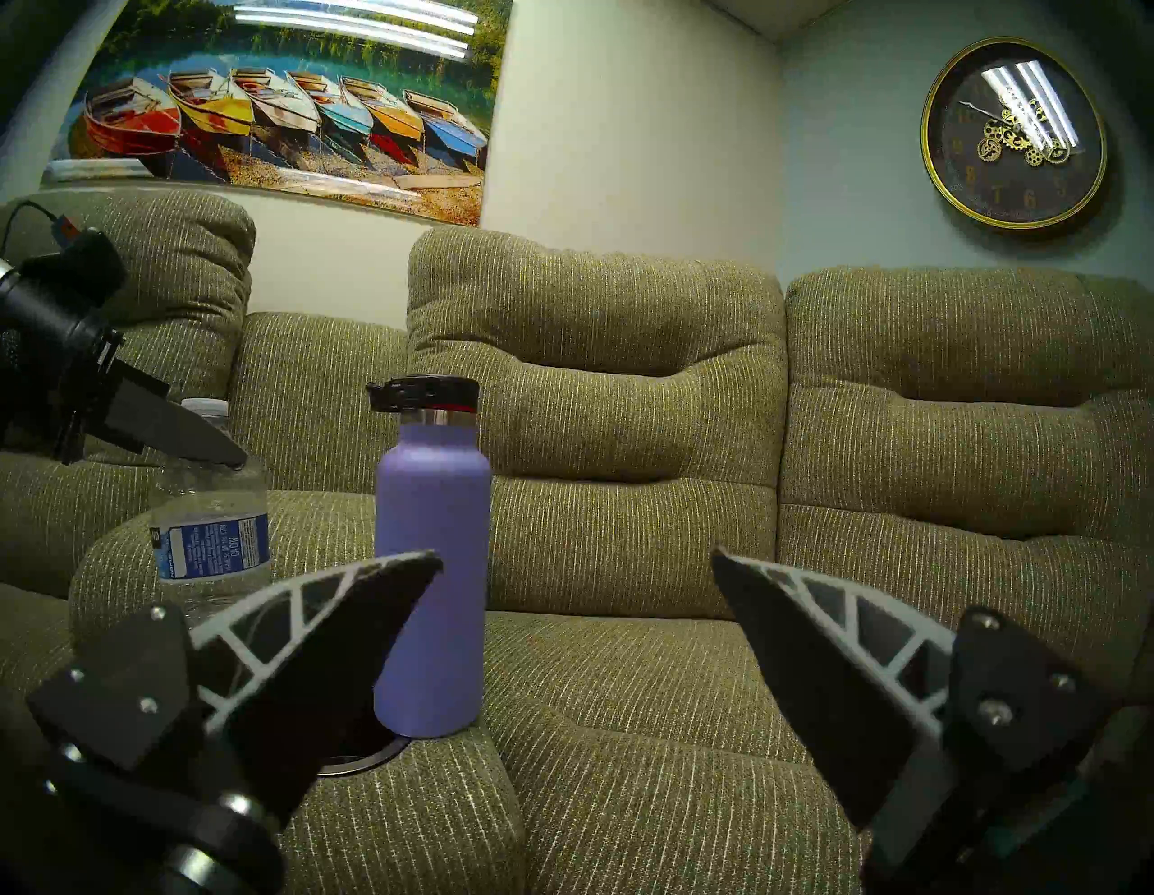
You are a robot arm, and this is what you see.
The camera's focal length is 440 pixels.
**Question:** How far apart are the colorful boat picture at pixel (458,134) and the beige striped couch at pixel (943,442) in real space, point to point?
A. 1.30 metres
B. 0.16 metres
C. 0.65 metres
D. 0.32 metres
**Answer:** A

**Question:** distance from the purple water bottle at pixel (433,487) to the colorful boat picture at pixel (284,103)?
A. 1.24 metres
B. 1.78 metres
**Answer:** A

